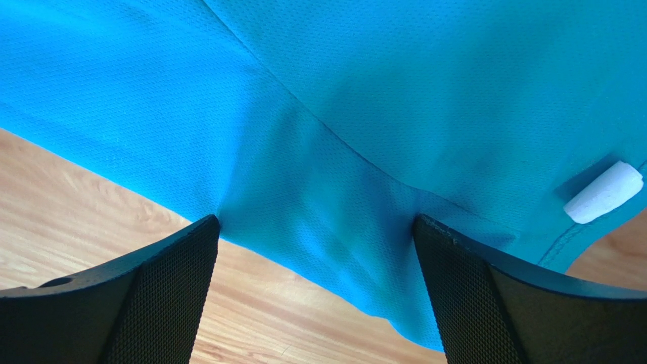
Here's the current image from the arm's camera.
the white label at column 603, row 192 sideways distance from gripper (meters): 0.111 to the right
